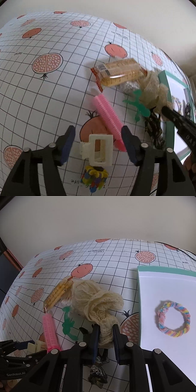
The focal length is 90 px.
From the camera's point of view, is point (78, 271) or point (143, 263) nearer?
point (143, 263)

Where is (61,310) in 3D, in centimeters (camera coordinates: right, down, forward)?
(-8.8, 3.9, 20.9)

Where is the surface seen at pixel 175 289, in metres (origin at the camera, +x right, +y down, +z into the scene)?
(0.170, -0.016, 0.154)

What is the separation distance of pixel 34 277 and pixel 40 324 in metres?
0.280

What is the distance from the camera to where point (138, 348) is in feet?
0.208

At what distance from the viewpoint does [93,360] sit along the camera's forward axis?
0.061m

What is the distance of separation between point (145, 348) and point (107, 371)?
0.076 m

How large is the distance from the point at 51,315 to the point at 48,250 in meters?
0.563

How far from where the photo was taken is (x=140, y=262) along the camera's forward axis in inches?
8.93

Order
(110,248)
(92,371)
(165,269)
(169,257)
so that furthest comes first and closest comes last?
(110,248), (169,257), (165,269), (92,371)

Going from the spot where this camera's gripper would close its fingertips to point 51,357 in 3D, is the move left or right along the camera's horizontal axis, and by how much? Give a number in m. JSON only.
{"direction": "left", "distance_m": 0.050}

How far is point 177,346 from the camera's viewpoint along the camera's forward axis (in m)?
0.095

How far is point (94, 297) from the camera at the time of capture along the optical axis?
12.4 centimetres

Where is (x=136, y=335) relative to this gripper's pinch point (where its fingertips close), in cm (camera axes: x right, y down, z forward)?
(5.4, 2.2, 1.0)

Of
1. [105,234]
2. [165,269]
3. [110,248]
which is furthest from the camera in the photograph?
[105,234]

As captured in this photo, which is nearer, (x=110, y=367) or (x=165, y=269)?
(x=110, y=367)

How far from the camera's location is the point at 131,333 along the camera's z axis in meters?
0.140

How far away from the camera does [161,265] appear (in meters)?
0.204

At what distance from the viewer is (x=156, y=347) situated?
111 mm

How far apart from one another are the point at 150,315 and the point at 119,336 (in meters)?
0.092

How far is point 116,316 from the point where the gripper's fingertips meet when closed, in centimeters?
4.8

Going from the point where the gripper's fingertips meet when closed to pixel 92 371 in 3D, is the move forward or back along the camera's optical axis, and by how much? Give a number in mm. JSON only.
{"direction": "back", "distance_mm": 28}

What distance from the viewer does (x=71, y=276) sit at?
19.2cm

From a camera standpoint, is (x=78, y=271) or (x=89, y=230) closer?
(x=78, y=271)

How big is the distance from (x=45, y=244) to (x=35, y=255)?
0.496 ft

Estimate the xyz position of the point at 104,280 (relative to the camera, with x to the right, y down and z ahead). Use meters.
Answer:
(0.016, -0.034, 0.224)
